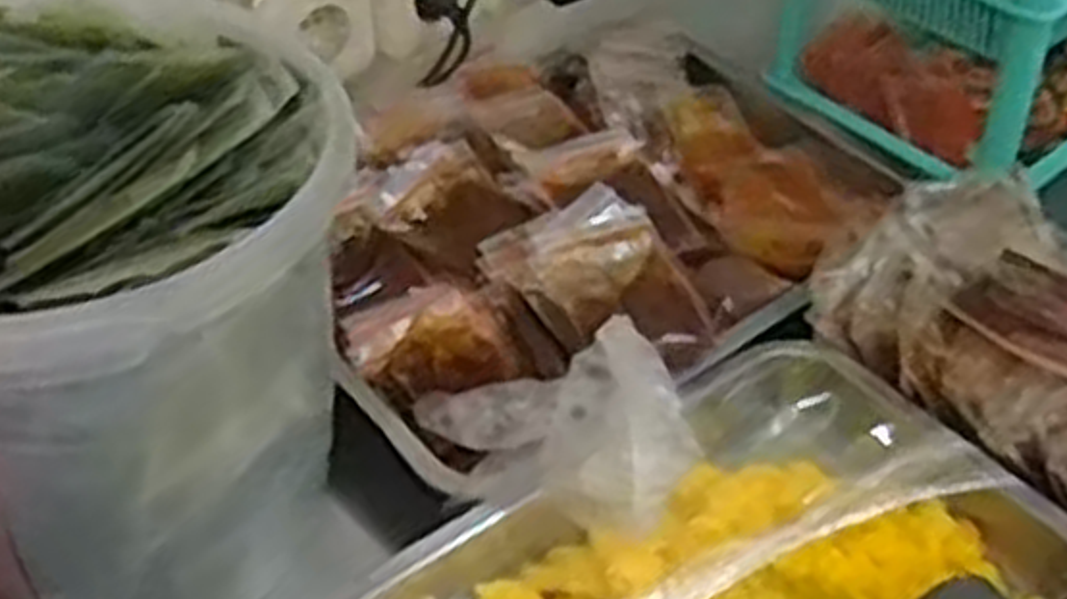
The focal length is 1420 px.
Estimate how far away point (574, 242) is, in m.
0.82
